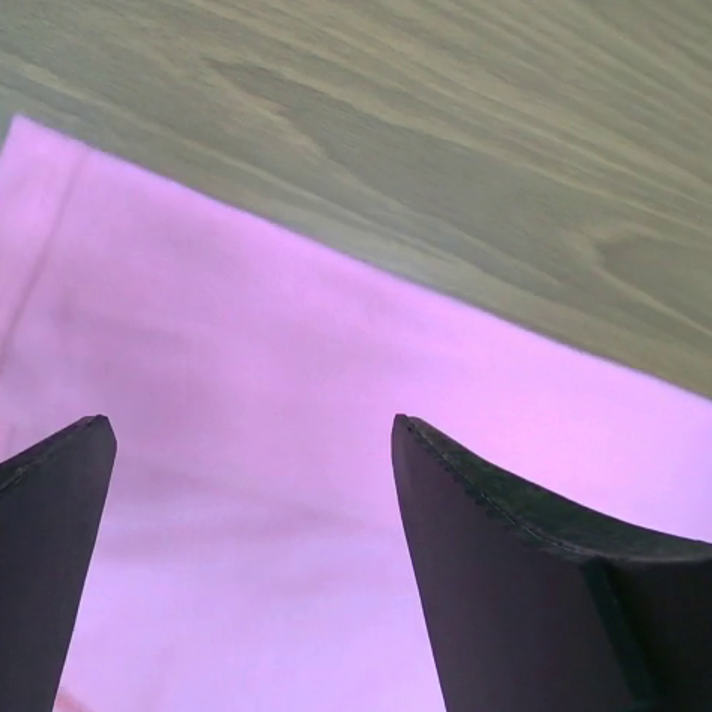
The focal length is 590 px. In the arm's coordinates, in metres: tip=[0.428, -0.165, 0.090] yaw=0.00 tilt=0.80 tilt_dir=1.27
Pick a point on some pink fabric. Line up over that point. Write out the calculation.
Pink fabric: pixel (251, 359)
Where the gripper would land: (196, 379)
Offset right in the picture ~ 0.022 m
Offset up in the picture ~ 0.007 m
Picture right, in the arm's axes = (cos(yaw), sin(yaw)) = (cos(0.00), sin(0.00)) = (1.000, 0.000)
Picture up, in the arm's axes = (-sin(yaw), cos(yaw)) = (0.000, 1.000)
Move = offset right * picture right + offset up * picture up = 0.022 * (1.000, 0.000) + 0.007 * (0.000, 1.000) = (0.022, 0.007) m
Target = tip + move = (0.428, -0.165) + (0.022, 0.007) = (0.450, -0.158) m
Distance to move = sqrt(0.022**2 + 0.007**2) = 0.023 m
Lined up already (within 0.02 m)? 0.023 >= 0.02, so no
